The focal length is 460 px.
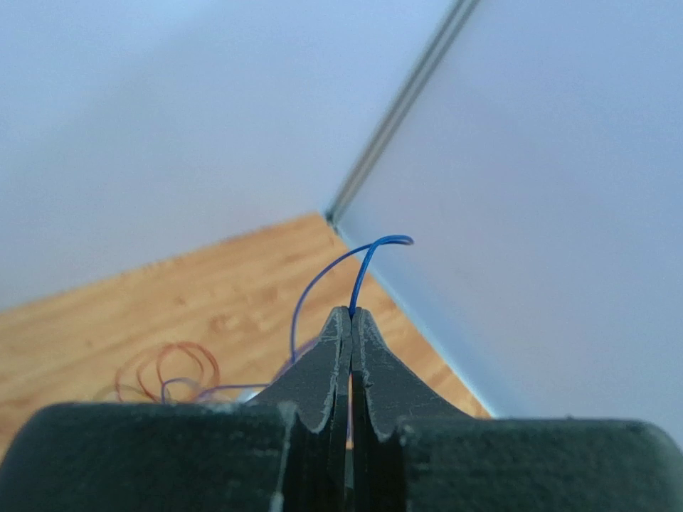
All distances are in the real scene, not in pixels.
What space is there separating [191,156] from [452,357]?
0.64 m

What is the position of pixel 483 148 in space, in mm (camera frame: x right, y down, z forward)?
(254, -191, 819)

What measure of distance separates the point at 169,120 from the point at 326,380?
55.8 centimetres

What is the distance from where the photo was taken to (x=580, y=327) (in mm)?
796

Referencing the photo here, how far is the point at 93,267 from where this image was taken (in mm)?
696

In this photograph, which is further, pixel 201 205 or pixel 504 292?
pixel 504 292

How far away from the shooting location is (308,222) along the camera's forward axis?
102.6 centimetres

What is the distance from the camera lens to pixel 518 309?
2.837ft

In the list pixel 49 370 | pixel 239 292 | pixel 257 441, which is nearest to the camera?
pixel 257 441

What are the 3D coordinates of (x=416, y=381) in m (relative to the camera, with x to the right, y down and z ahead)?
(0.014, 0.023, 0.085)

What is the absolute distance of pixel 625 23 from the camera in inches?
24.64

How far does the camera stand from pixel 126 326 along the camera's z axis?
699 mm

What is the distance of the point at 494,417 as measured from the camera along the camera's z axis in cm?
89.7

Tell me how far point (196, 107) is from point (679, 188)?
66.9 centimetres

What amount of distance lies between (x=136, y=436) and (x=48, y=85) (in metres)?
0.51

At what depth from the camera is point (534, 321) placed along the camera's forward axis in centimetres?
84.9

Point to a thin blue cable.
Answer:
(312,284)

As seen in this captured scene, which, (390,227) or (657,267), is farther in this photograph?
(390,227)
